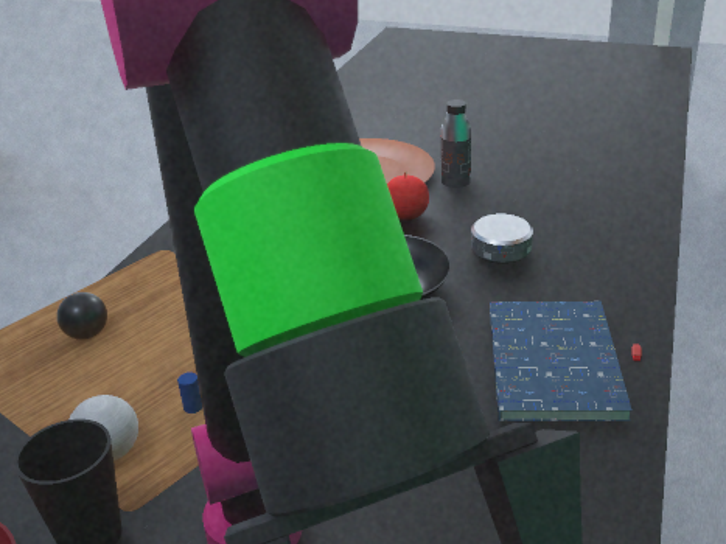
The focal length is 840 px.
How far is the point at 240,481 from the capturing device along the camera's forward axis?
0.69 m

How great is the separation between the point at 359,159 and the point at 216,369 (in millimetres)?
406

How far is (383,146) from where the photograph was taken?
1461 millimetres

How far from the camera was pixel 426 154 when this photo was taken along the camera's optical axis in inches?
55.83

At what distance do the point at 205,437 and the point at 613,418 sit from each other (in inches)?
16.69

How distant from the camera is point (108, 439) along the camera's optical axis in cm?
73.8

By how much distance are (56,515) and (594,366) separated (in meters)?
0.56

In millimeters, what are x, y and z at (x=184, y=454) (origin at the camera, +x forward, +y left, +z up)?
(868, 178, -183)

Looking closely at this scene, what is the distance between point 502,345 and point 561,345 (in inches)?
2.66

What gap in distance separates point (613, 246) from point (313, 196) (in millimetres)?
1003

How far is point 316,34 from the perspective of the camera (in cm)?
25.1

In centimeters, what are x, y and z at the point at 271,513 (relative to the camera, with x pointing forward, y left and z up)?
(23.2, 2.4, -6.5)

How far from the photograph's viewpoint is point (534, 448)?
236 millimetres

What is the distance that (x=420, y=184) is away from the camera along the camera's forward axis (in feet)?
4.03

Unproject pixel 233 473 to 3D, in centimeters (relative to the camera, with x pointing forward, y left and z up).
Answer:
(69.1, 10.3, -16.2)

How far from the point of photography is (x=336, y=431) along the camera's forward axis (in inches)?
8.47

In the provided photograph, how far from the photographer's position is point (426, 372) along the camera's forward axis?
22.3 cm
